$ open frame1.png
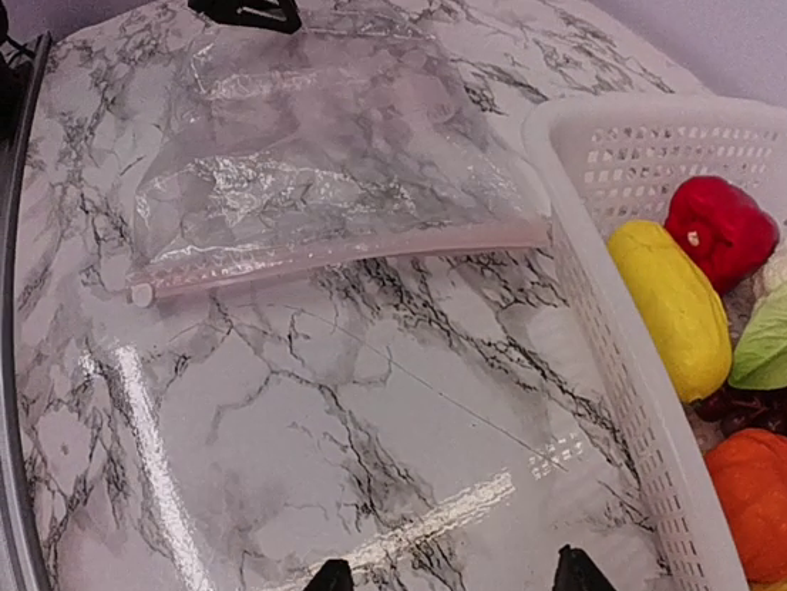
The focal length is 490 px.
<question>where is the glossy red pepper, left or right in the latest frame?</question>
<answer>right</answer>
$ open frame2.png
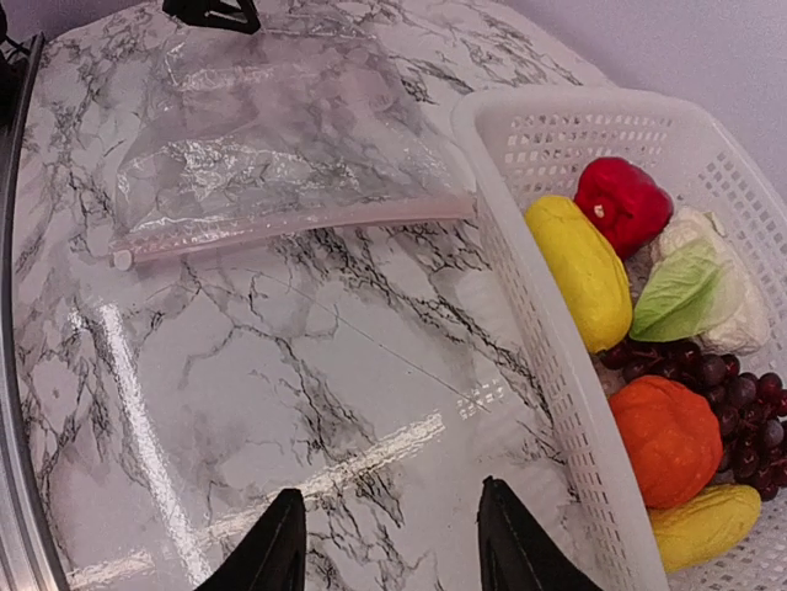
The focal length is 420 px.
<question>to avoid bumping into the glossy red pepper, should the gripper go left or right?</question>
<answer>left</answer>
